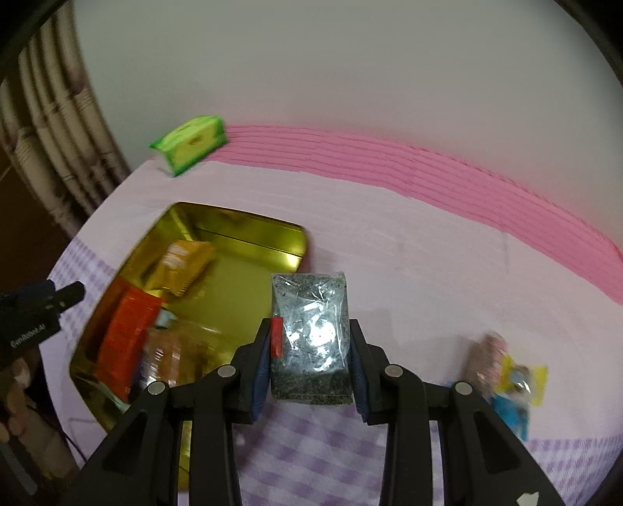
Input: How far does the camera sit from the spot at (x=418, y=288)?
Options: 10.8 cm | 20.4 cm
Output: 20.4 cm
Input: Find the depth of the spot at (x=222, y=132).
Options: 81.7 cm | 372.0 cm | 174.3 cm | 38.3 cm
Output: 38.3 cm
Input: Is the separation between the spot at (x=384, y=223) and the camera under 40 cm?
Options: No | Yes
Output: Yes
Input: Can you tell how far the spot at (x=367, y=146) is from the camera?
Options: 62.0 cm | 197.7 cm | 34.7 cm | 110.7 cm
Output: 34.7 cm
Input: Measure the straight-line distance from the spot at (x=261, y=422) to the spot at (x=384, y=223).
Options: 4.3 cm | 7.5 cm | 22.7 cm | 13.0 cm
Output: 22.7 cm
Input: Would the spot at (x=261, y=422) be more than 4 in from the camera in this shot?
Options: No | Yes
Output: Yes
